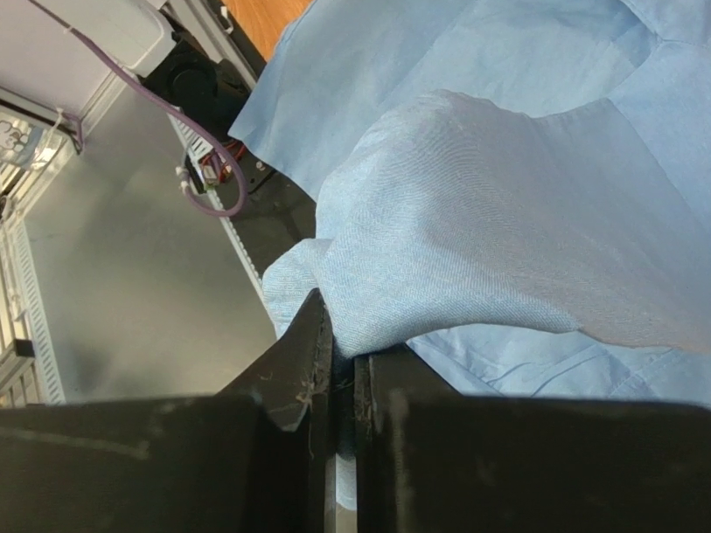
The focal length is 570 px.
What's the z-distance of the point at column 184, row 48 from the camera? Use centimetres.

About 53.4 centimetres from the camera.

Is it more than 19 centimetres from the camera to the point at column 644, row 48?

Yes.

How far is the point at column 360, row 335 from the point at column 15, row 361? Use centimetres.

That's roughly 86.0 centimetres.

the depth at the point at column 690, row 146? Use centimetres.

I'd estimate 39.8 centimetres.

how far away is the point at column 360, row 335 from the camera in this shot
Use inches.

Close to 4.2 inches.

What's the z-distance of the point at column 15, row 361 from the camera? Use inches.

I'd say 31.7 inches.

